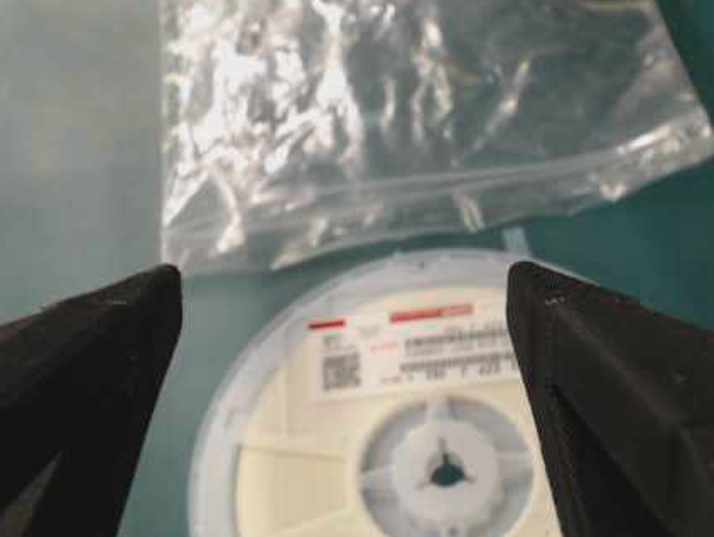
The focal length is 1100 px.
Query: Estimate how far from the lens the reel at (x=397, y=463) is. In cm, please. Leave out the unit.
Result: 36.7
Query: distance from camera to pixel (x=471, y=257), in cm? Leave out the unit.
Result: 40.7
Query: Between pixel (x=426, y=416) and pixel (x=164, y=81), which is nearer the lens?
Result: pixel (x=426, y=416)
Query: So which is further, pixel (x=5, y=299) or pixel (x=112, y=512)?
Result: pixel (x=5, y=299)
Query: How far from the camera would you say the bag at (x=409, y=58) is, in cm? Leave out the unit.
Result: 47.3
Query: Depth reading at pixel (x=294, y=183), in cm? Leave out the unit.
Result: 44.7
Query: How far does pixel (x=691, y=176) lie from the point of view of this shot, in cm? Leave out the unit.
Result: 42.1
